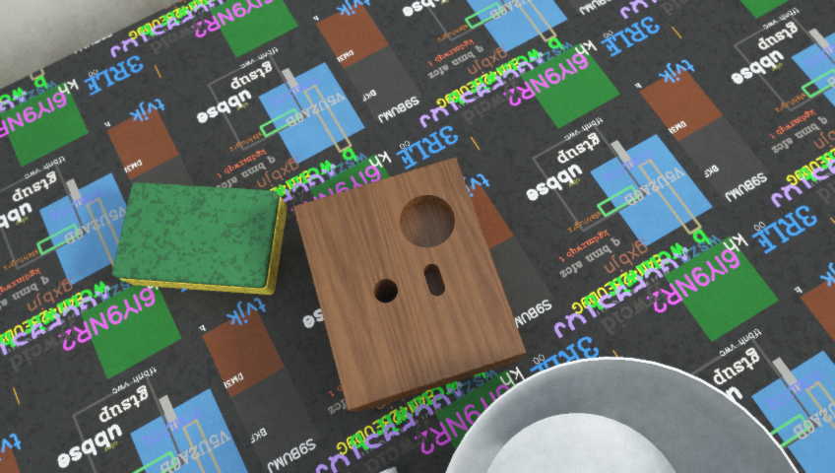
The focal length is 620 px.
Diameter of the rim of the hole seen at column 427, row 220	30 mm
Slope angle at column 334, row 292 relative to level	0 deg
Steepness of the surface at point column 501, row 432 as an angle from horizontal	62 deg
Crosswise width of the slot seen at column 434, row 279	9 mm
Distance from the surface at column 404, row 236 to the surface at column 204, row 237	122 mm
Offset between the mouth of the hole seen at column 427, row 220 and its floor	14 mm
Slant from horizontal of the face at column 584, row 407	59 deg
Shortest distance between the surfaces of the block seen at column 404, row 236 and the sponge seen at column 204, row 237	17 mm
